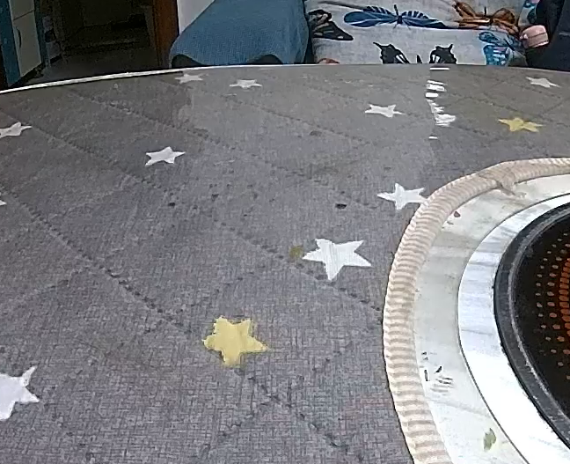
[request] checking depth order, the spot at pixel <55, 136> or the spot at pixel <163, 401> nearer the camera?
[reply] the spot at pixel <163, 401>
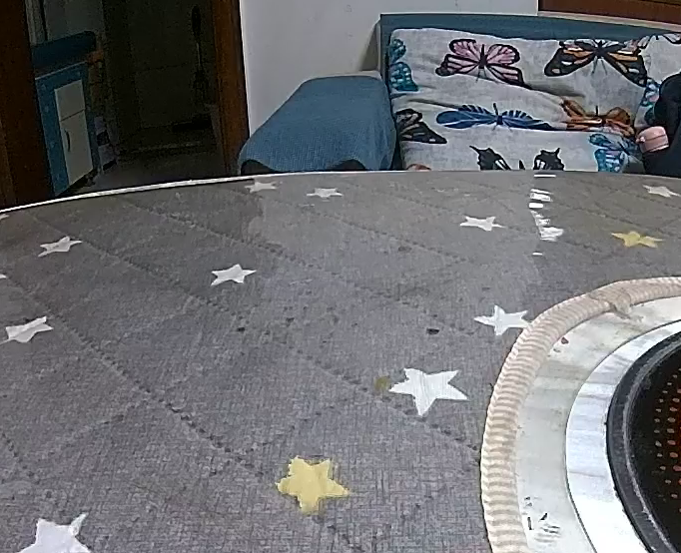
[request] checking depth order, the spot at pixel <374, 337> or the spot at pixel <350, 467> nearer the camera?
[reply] the spot at pixel <350, 467>
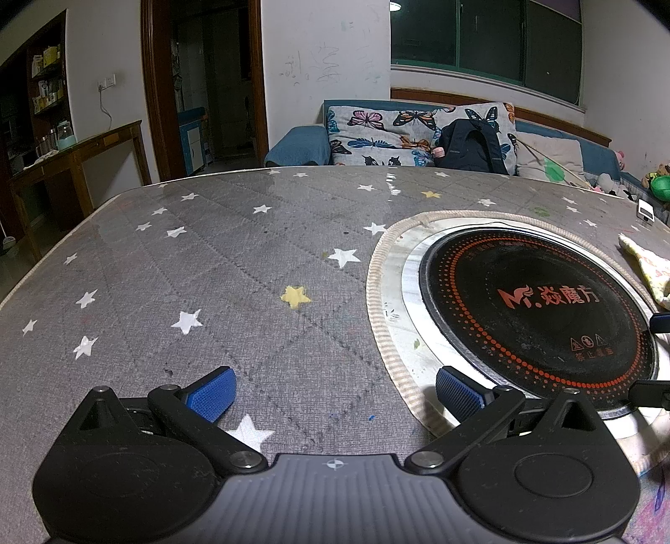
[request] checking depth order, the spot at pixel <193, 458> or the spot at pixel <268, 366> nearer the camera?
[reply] the spot at pixel <193, 458>
